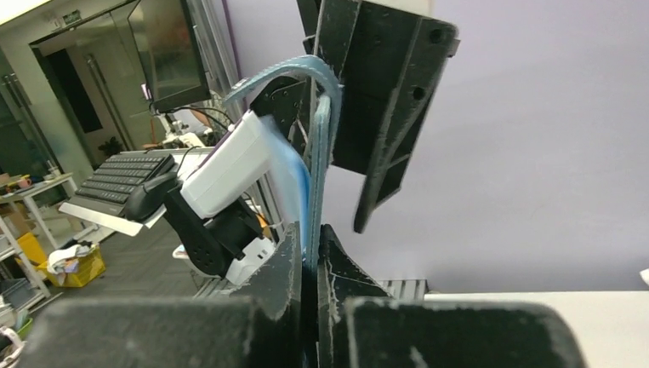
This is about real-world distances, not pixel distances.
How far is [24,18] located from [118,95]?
1.29 m

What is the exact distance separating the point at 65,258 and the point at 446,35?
364.2 centimetres

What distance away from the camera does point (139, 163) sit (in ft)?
2.36

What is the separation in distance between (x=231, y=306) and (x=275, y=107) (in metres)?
0.31

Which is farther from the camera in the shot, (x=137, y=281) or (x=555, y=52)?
(x=137, y=281)

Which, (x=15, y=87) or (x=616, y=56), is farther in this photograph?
(x=15, y=87)

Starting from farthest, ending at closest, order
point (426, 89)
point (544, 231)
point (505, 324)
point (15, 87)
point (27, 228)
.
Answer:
1. point (15, 87)
2. point (27, 228)
3. point (544, 231)
4. point (426, 89)
5. point (505, 324)

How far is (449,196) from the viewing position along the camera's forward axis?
68.9 centimetres

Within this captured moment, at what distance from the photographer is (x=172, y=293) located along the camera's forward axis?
255.2 cm

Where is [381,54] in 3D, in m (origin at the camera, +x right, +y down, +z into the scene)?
(0.031, -0.070, 0.200)

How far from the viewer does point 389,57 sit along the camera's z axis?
0.20 m

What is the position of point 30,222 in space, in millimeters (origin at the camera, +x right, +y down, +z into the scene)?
(-3105, 408, 3762)

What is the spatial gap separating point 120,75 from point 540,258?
481.9 cm

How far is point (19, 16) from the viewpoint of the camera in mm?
4126

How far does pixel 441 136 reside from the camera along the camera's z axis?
0.65 m

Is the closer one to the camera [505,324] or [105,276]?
[505,324]

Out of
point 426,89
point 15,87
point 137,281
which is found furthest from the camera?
point 15,87

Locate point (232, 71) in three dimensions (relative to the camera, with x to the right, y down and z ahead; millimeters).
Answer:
(-177, -215, 705)

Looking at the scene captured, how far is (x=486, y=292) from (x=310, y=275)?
754mm

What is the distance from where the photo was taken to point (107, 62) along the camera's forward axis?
4.28m

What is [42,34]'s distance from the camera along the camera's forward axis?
4.18m

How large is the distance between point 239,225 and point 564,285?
0.61 metres

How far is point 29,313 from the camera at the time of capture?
2.79 metres
